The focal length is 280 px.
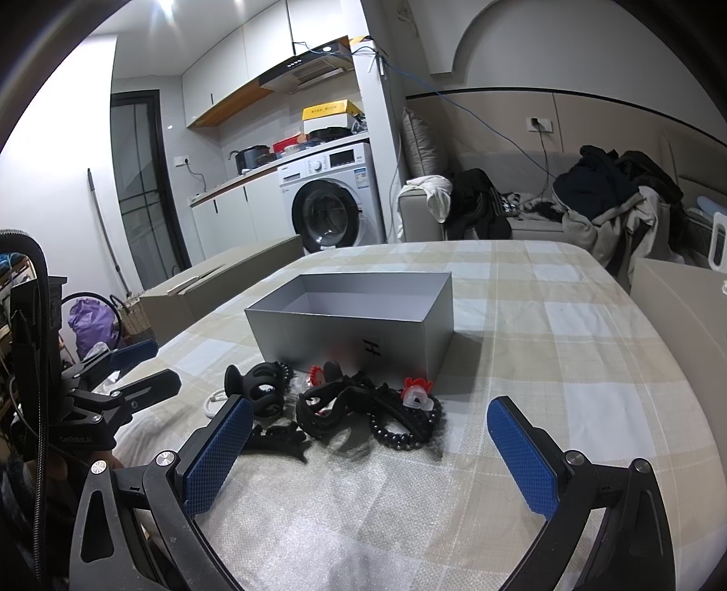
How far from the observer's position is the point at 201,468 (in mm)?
63

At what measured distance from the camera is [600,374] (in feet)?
0.567

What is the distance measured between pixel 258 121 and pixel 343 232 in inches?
62.93

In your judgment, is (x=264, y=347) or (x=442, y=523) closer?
(x=442, y=523)

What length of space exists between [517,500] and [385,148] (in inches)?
59.44

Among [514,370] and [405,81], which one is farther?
[405,81]

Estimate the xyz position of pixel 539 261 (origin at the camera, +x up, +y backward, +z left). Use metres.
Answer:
(0.095, -0.419, -0.292)

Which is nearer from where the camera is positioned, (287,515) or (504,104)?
(287,515)

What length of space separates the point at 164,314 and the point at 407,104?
1.888 m

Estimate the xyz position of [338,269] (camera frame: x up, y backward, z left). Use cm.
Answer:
(9.1, -54.9, 6.6)

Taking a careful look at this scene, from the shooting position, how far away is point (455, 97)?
4.524 feet

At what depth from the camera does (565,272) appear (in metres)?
0.358

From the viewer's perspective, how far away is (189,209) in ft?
6.600

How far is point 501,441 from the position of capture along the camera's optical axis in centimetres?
9.0

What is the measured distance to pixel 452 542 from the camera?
10.3 centimetres

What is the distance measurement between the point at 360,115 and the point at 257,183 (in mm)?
852

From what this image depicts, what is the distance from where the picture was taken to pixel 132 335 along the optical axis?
91.2 centimetres
